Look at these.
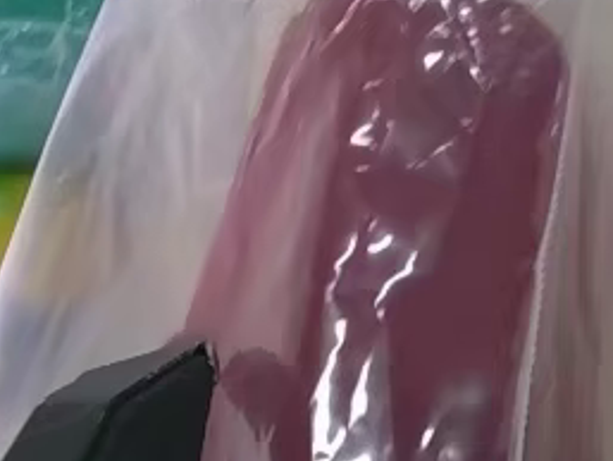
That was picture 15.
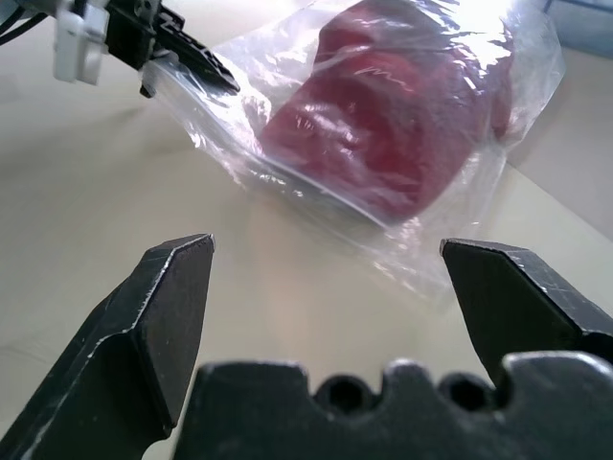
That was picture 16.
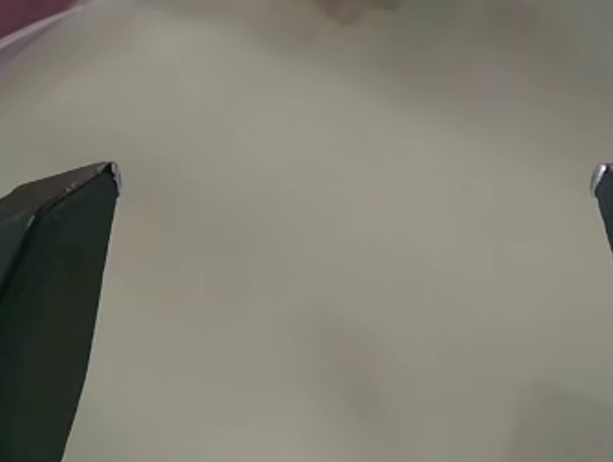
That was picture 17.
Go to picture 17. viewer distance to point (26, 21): 19.8 cm.
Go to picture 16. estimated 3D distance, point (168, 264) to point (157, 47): 25.3 cm.
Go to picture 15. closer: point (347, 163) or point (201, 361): Point (201, 361).
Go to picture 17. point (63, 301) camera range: 8.0 cm.
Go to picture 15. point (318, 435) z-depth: 10.0 cm.
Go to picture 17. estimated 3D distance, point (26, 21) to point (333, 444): 14.2 cm.
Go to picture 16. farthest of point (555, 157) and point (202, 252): Point (555, 157).
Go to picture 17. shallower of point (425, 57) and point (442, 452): Point (442, 452).
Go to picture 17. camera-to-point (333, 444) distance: 15.7 cm.
